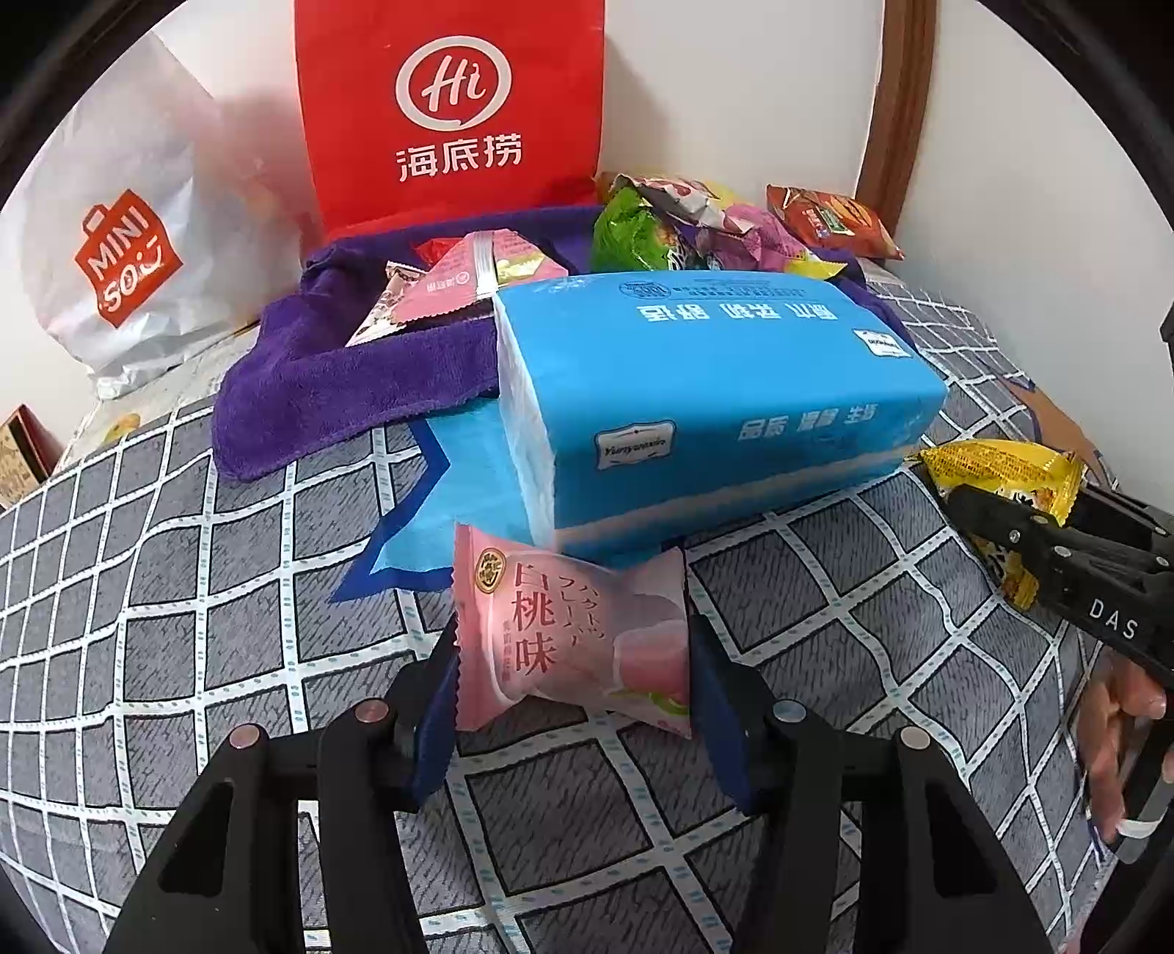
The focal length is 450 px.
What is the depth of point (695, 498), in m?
0.126
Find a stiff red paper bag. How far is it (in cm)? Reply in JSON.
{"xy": [458, 130], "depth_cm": 23.7}
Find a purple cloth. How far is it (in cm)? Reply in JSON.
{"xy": [303, 392], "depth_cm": 15.1}
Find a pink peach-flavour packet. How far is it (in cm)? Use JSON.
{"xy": [548, 624], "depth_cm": 10.5}
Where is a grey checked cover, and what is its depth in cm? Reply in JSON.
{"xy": [890, 607], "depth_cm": 12.6}
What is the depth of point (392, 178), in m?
0.251
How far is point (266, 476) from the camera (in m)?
0.158
